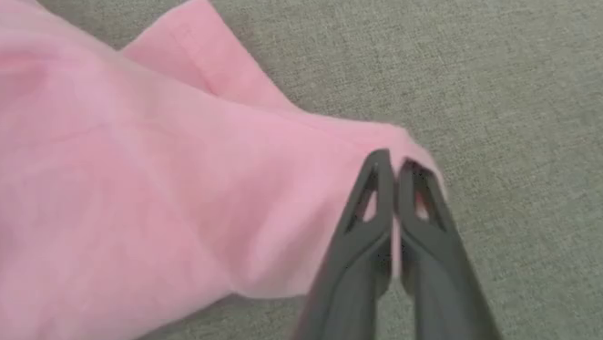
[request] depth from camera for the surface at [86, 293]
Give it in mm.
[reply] around 149 millimeters
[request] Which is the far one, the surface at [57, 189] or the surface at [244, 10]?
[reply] the surface at [244, 10]
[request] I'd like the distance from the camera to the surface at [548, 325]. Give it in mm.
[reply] around 126 millimeters
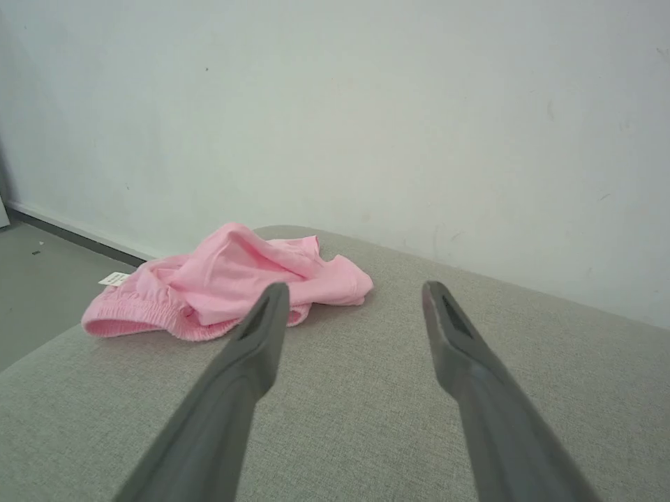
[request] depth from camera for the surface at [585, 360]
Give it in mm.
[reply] around 305 millimeters
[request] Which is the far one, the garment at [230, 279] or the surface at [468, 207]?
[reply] the surface at [468, 207]
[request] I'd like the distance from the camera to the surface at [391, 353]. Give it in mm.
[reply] around 306 millimeters
